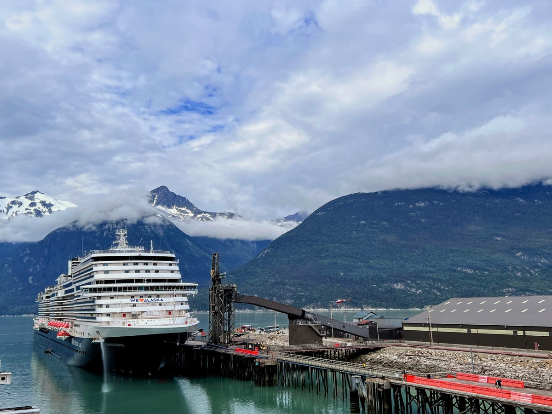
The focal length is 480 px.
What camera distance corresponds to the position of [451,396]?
39.6 metres

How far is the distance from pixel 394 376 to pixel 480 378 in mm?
8282

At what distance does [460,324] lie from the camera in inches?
2709

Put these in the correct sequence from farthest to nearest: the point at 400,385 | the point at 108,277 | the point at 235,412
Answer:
the point at 108,277 → the point at 235,412 → the point at 400,385

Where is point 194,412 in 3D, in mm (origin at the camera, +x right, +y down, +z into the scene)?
(-9126, 23138, 53438)

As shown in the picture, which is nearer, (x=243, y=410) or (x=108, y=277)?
(x=243, y=410)

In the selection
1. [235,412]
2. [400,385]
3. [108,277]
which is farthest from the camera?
[108,277]

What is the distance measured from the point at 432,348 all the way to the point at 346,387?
1447 cm

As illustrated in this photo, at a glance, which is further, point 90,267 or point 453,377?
point 90,267

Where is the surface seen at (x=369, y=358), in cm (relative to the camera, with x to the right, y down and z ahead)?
(1394, 2258, 7081)

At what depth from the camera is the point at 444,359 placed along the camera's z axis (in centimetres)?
6100

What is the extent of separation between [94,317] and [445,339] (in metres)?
51.0

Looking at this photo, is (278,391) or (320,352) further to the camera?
(320,352)

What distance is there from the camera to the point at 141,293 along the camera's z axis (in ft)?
222

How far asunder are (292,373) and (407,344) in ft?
68.7

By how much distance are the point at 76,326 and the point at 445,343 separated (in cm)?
5752

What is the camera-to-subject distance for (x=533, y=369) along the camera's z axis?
168 feet

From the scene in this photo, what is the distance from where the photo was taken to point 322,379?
66.7 meters

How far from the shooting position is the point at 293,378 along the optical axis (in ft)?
223

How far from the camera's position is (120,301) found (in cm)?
6612

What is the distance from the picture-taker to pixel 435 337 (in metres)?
72.1

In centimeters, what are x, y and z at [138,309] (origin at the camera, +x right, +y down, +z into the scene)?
(-1918, 1425, 6619)

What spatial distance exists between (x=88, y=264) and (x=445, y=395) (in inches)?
2167
